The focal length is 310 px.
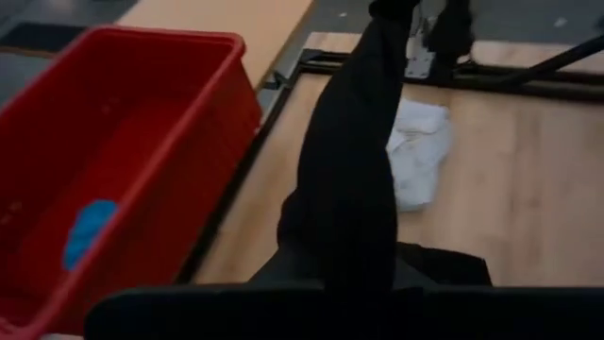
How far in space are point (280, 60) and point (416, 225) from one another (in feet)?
1.967

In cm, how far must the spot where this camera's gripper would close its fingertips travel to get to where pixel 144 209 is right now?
42.9

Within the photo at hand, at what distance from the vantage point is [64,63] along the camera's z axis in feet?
2.162

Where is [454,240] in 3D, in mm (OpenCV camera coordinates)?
(267, 121, 540)

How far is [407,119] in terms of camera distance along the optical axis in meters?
0.625

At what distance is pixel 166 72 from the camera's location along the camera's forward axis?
2.397 ft

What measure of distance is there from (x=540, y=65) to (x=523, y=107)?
0.088 meters

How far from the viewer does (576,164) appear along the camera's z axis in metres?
0.575

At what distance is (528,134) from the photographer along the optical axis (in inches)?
24.67

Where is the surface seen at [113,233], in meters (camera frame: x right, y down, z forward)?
(-0.254, 0.082, 0.404)

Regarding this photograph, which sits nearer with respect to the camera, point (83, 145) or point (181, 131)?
point (181, 131)

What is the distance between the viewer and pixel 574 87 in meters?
0.660

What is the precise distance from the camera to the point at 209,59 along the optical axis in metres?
0.643

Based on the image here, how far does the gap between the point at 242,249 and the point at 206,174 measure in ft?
0.541

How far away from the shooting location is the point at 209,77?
27.25 inches

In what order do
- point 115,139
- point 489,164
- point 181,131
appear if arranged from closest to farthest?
point 181,131 → point 489,164 → point 115,139

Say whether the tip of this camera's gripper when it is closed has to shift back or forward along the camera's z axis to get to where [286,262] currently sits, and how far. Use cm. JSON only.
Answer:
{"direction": "back", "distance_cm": 4.2}

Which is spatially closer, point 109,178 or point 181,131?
point 181,131

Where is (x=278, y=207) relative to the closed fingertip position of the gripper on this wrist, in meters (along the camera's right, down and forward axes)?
(-0.064, 0.054, 0.536)

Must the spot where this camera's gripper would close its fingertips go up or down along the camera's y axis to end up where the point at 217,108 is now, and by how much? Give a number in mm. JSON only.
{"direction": "up", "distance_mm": 137}

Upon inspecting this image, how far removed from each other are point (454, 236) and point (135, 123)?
78.9 centimetres

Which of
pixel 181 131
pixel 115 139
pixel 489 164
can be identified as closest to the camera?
pixel 181 131

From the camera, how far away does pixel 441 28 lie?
0.614 m

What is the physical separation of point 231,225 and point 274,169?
156 mm

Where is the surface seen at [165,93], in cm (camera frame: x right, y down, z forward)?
(-36.2, -20.7, 79.3)

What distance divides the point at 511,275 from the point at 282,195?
43.5 cm
